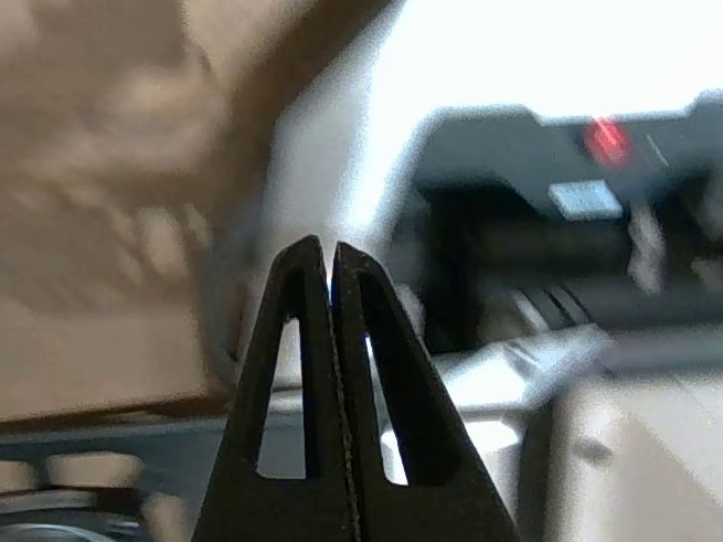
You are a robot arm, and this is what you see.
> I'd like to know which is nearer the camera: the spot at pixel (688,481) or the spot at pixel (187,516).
the spot at pixel (688,481)
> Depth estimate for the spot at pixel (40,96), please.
79.4 cm
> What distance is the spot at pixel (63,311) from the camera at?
95.6 cm
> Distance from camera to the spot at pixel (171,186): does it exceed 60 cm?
yes
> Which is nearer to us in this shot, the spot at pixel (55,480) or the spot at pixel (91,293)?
the spot at pixel (55,480)
